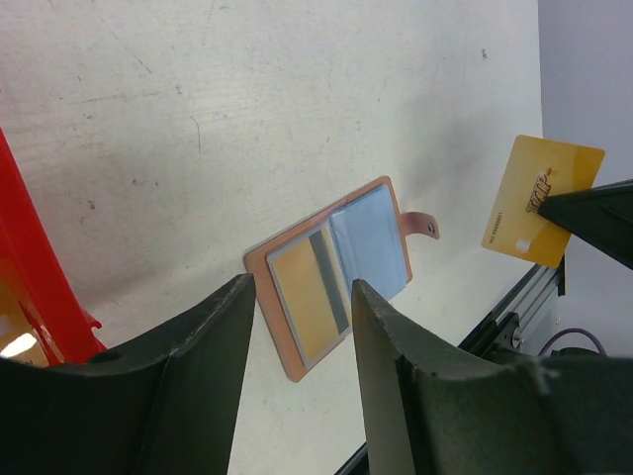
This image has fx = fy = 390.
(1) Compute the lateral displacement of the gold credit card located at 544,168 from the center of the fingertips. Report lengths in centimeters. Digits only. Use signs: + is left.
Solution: -15.9
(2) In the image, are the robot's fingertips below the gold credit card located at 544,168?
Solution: Yes.
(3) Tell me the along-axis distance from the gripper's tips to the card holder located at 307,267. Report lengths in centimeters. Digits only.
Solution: 8.0
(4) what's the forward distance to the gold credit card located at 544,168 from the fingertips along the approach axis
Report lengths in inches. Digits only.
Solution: 4.9
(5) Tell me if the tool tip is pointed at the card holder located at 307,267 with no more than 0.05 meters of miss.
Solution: No.
